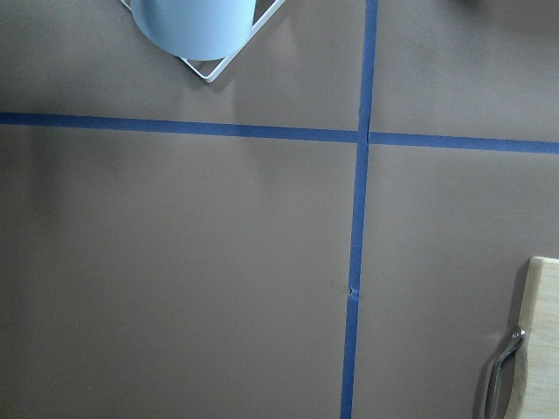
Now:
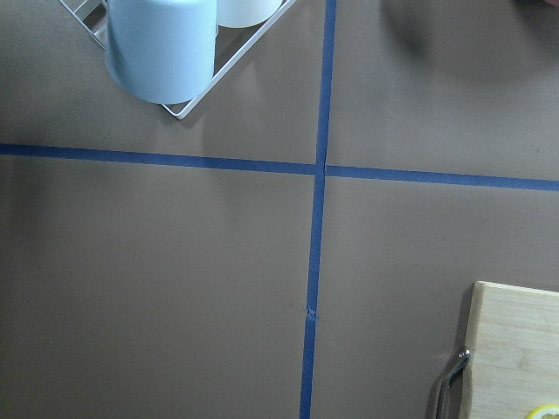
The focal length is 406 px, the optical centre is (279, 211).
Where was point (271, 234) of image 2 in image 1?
[309, 208]
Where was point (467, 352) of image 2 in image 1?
[522, 332]
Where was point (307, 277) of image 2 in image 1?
[349, 254]
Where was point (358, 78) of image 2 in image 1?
[405, 33]
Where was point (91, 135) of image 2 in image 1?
[112, 102]
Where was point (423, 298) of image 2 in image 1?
[474, 275]
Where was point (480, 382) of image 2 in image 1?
[536, 364]
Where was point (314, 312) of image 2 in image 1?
[356, 291]
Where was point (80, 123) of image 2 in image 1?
[100, 89]
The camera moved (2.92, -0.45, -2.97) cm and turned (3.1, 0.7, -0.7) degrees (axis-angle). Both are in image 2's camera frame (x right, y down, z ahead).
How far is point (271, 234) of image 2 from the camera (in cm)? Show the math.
Match in image 1: (309, 208)
Lens distortion: small
With the camera's turn undone = (309, 208) rotated by (-3.1, -0.7, 0.7) degrees = (304, 230)
Parallax in x = 304 − 271 = 33 px
Pixels from centre = 304 − 279 = 25 px
Depth = (focal length × move right − pixels from centre × move ahead) ÷ parallax = (406 × 2.92 − 25 × (-2.97)) ÷ 33 = (1185.52 − (-74.25)) ÷ 33 = 1259.77 ÷ 33 = 38.2 cm
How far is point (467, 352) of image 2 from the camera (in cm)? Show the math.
Match in image 1: (522, 332)
Lens distortion: small
With the camera's turn undone = (522, 332) rotated by (-3.1, -0.7, 0.7) degrees = (518, 358)
Parallax in x = 518 − 467 = 51 px
Pixels from centre = 518 − 279 = 239 px
Depth = (focal length × move right − pixels from centre × move ahead) ÷ parallax = (406 × 2.92 − 239 × (-2.97)) ÷ 51 = (1185.52 − (-709.83)) ÷ 51 = 1895.35 ÷ 51 = 37.2 cm
